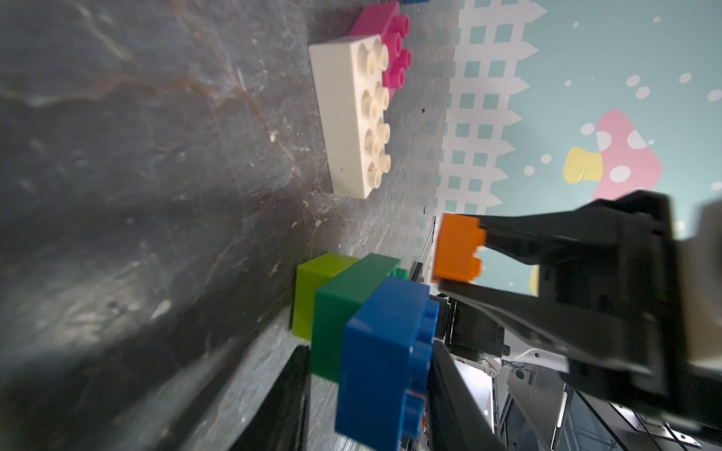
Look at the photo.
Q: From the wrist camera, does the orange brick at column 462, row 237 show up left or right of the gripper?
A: right
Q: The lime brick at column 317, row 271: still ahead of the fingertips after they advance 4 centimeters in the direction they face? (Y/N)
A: N.
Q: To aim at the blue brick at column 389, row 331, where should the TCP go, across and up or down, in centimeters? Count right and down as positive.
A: 0.8, -2.0
